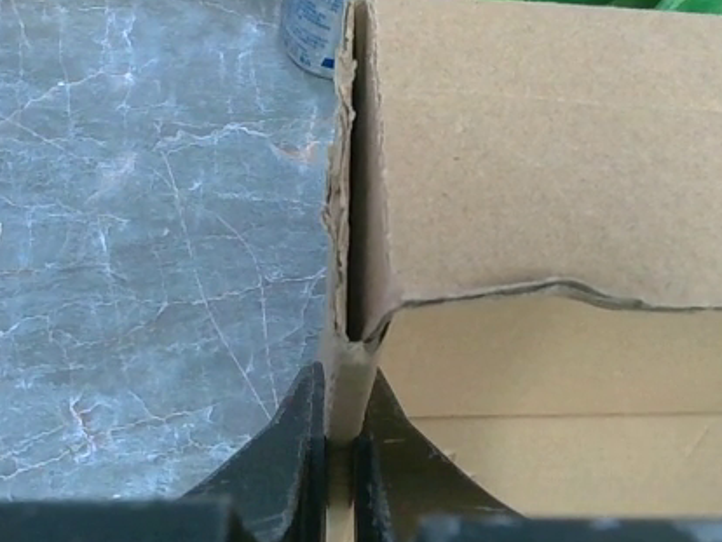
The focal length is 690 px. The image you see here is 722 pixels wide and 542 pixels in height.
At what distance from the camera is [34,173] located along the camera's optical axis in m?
0.272

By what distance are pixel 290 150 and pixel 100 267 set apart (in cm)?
9.2

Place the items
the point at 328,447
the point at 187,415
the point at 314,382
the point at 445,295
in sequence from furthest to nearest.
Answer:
the point at 187,415 > the point at 314,382 > the point at 328,447 > the point at 445,295

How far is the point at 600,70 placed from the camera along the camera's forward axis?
3.97 inches

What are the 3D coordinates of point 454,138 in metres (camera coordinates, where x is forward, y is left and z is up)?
(0.090, -0.012, 0.017)

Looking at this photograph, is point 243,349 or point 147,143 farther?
point 147,143

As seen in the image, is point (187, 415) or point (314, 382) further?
point (187, 415)

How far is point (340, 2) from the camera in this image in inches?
10.22

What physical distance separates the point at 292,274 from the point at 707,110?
19.3 cm

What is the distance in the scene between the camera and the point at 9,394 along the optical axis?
24.1 cm

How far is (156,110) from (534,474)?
0.697 ft

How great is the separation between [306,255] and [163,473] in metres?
0.100

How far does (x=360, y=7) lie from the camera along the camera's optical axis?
0.351 ft

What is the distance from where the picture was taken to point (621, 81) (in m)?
0.100

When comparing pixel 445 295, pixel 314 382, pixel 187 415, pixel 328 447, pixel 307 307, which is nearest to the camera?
pixel 445 295

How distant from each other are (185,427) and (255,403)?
2.7cm

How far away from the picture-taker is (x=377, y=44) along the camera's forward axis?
3.93 inches

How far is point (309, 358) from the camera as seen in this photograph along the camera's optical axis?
0.864ft

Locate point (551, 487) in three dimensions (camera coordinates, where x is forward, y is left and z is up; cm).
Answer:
(25.3, -7.1, -8.1)

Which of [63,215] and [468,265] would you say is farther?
[63,215]

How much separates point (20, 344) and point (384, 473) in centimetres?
20.6

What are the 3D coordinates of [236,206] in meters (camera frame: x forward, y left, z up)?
(0.280, 0.051, 0.026)

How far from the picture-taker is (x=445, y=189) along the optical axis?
85mm
